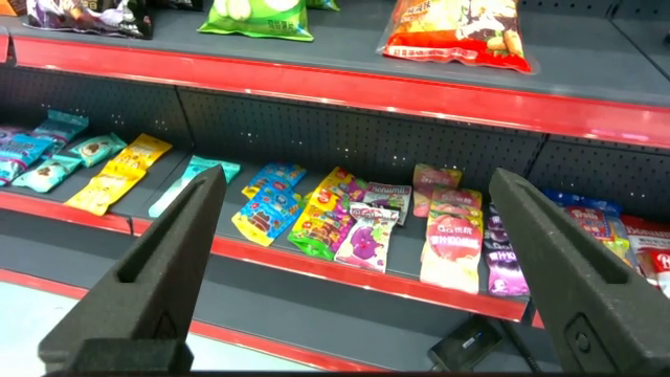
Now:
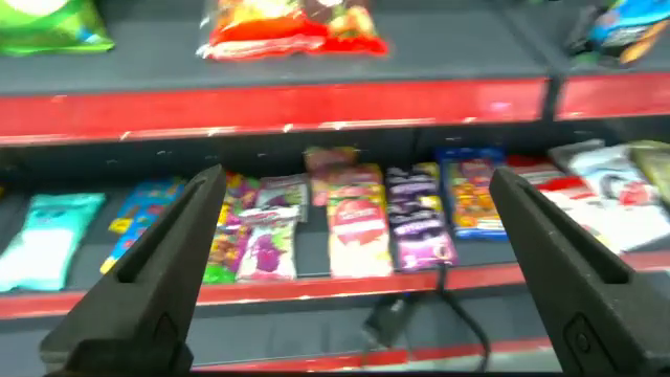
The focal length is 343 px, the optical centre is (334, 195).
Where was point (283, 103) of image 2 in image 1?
[438, 94]
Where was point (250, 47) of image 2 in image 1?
[417, 52]
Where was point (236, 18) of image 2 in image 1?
[410, 29]
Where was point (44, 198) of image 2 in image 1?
[198, 159]
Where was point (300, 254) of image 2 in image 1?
[392, 253]
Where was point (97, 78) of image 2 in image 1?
[303, 56]
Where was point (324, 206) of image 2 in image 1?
[423, 217]
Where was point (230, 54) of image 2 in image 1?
[400, 55]
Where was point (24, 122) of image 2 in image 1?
[250, 78]
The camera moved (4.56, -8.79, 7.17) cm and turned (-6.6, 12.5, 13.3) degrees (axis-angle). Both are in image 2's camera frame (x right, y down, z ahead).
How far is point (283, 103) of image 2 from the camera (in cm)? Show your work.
In image 1: (438, 94)
Lens distortion: small
Without the rotation = (438, 94) rotated by (6.6, -12.5, -13.3) degrees = (333, 41)
Disparity in y = 41 - 103 = -62 px
Pixels from centre = 41 - 195 = -154 px
Depth = (focal length × move down - pixels from centre × move ahead) / disparity = (343 × (-8.79) - (-154) × 7.17) / (-62) = (-3014.97 - (-1104.18)) / (-62) = -1910.79 / (-62) = 30.8 cm
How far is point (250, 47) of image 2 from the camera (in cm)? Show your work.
In image 1: (417, 52)
Lens distortion: small
Without the rotation = (417, 52) rotated by (6.6, -12.5, -13.3) degrees = (303, -1)
Disparity in x = 303 - 250 = 53 px
Pixels from centre = 303 - 334 = -31 px
Depth = (focal length × move right - pixels from centre × move ahead) / disparity = (343 × 4.56 - (-31) × 7.17) / 53 = (1564.08 - (-222.27)) / 53 = 1786.35 / 53 = 33.7 cm
